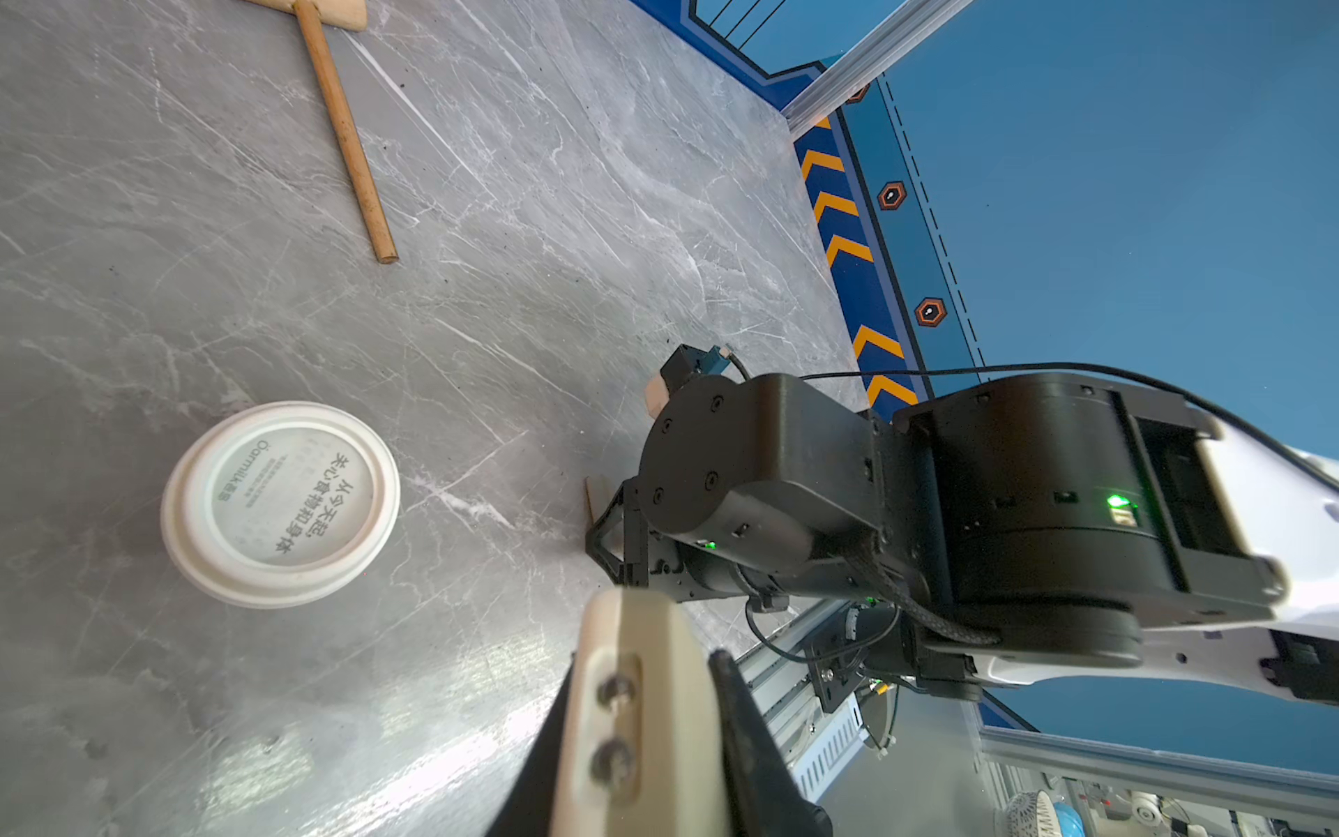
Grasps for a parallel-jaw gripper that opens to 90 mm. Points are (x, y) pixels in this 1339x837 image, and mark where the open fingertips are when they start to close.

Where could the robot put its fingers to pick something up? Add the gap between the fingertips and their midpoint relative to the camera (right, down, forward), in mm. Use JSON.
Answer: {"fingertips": [[164, 440], [386, 567]], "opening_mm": 90, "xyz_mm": [-149, 38, 191]}

